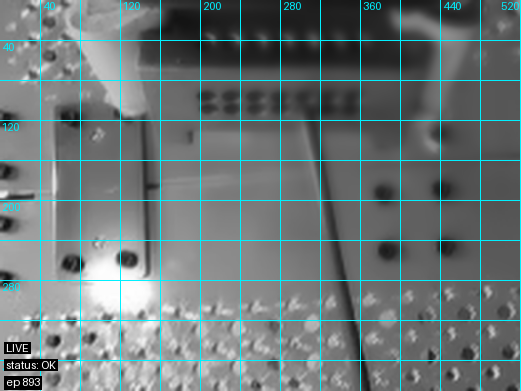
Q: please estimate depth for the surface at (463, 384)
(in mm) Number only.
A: 398
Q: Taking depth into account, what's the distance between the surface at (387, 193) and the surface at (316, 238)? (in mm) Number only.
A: 45
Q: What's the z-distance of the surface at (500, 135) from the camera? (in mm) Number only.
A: 416
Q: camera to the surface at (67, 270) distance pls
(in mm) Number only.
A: 429
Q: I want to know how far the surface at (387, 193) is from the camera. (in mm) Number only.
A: 419
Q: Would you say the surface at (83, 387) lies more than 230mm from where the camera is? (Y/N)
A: Y
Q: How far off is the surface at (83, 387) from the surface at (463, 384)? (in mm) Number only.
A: 199
